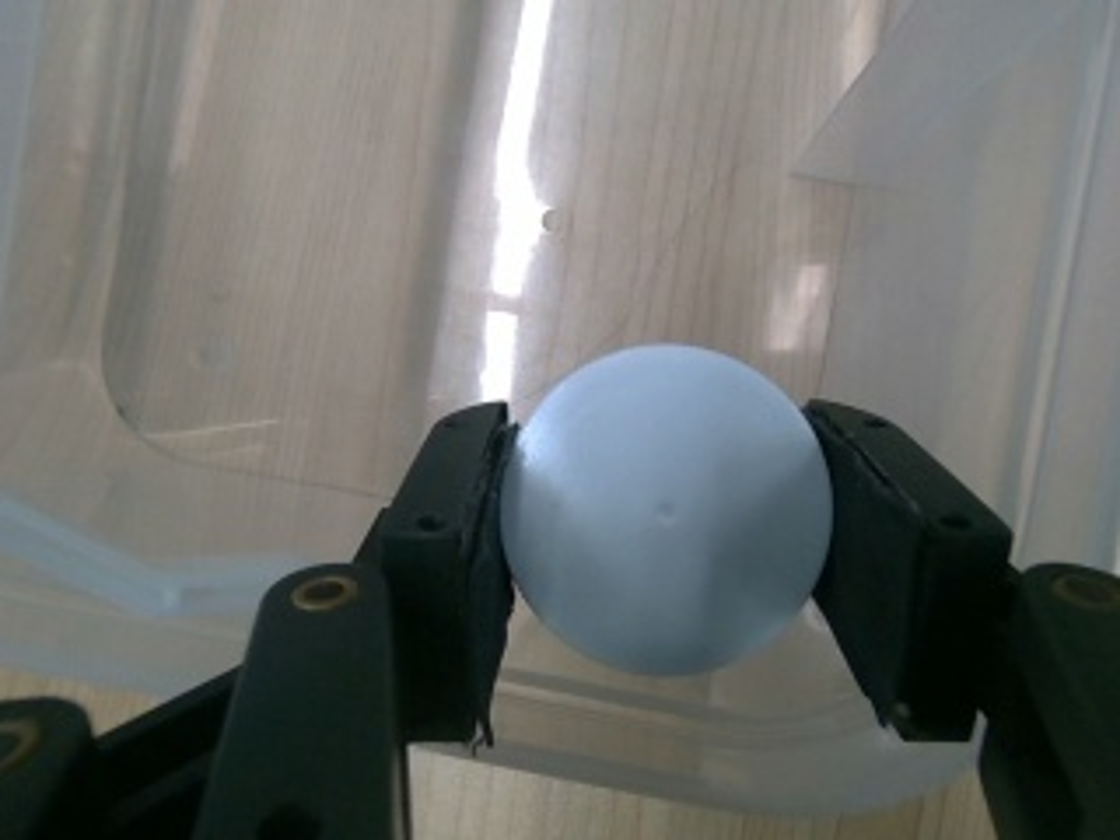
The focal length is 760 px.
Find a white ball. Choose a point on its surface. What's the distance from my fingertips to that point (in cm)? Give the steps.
Where the fingertips would meet: at (642, 470), depth ≈ 11.4 cm
White ball: at (666, 477), depth ≈ 8.6 cm
Forward = object depth - fingertip depth = 8.6 - 11.4 = -2.8 cm
Right of the fingertips ≈ 0.0 cm
Down from the fingertips ≈ -0.1 cm
Total distance = √(forward² + right² + down²) = √((-2.8)² + 0.0² + (-0.1)²) = 2.8 cm
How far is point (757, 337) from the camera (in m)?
0.179
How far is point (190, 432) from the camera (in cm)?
18.9
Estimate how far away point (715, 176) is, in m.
0.178
